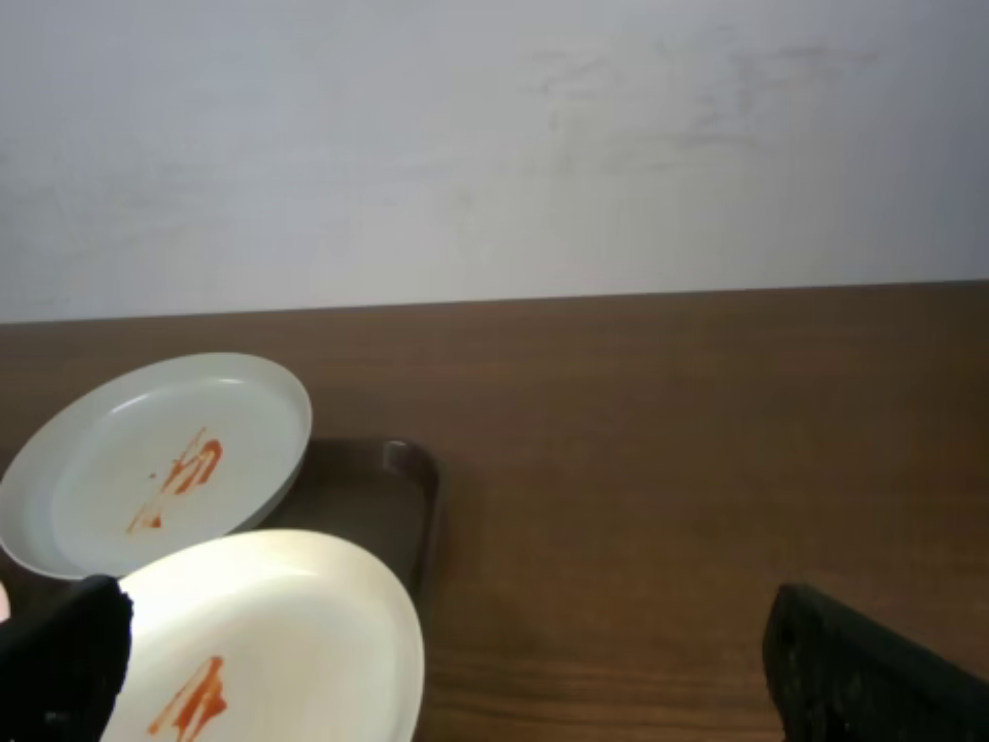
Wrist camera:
so is the plate located at [153, 470] left of the tool tip or what
yes
Measured only along the gripper's pointing direction, how far away from the fingertips is the plate located at [153, 470]?
277 millimetres along the approach axis.
